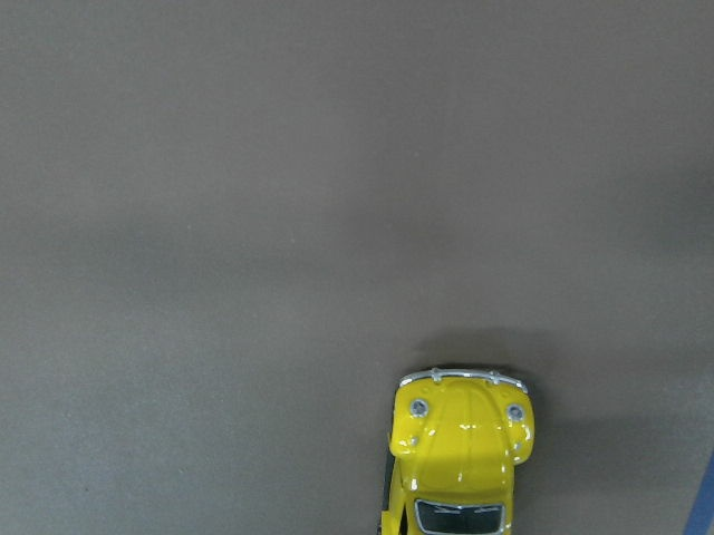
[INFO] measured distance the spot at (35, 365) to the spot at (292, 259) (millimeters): 110
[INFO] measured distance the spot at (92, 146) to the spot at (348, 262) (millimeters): 79
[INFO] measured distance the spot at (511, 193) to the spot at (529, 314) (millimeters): 41
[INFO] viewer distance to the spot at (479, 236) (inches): 6.3
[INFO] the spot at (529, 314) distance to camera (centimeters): 17.2
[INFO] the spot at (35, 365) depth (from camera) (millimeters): 196
